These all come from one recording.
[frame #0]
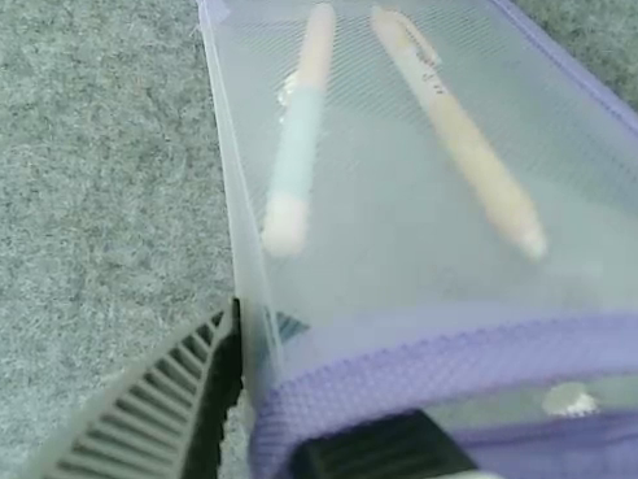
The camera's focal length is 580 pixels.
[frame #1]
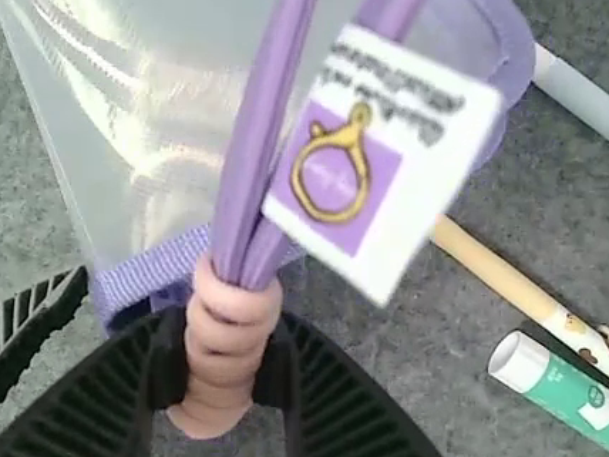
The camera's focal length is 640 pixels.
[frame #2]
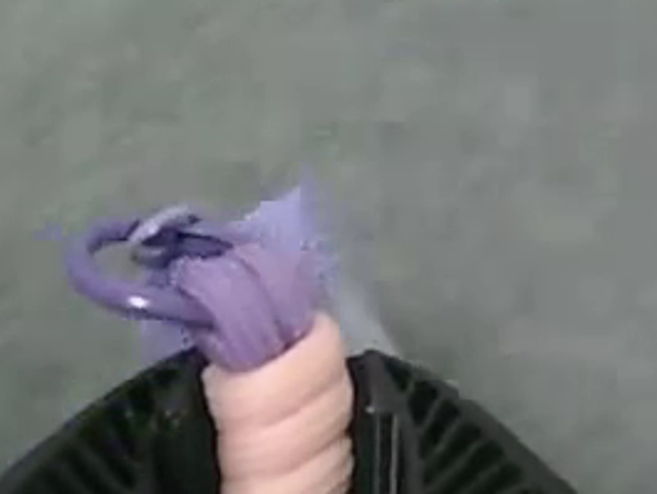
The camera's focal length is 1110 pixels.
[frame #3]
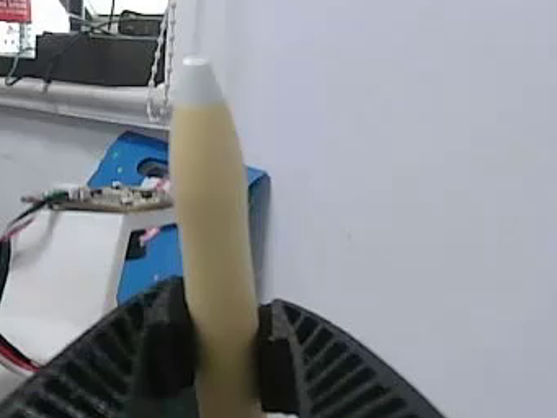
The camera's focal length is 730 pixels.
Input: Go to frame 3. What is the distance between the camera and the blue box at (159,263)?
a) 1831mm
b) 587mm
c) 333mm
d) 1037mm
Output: b) 587mm
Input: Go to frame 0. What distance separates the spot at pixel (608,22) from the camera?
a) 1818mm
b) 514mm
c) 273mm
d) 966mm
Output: c) 273mm
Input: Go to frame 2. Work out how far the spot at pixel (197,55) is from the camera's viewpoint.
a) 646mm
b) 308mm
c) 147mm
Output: b) 308mm
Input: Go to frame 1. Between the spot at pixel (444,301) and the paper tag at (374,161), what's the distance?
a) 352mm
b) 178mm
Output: b) 178mm
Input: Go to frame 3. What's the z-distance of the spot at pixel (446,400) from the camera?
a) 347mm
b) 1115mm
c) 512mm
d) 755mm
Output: c) 512mm
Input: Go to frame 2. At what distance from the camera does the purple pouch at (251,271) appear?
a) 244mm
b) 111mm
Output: b) 111mm
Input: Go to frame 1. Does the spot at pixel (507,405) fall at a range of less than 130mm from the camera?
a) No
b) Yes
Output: a) No
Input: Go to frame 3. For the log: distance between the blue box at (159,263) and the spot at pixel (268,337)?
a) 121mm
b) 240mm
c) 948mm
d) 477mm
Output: d) 477mm
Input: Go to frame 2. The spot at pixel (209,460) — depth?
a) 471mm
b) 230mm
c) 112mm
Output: c) 112mm
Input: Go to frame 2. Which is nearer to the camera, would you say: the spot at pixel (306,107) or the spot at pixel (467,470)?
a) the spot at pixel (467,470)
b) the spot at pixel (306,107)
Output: a) the spot at pixel (467,470)
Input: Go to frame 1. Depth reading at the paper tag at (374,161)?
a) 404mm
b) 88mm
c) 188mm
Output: b) 88mm
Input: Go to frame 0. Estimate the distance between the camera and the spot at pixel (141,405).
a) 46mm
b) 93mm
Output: b) 93mm
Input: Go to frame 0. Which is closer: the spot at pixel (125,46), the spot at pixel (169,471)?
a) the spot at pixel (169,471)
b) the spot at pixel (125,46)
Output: a) the spot at pixel (169,471)
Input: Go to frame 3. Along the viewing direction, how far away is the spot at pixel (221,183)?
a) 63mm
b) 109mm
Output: b) 109mm
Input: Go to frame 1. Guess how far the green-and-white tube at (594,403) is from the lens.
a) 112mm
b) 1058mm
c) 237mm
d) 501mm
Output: c) 237mm
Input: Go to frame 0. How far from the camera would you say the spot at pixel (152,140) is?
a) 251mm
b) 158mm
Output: a) 251mm
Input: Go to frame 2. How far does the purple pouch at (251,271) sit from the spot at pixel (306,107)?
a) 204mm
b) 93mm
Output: a) 204mm
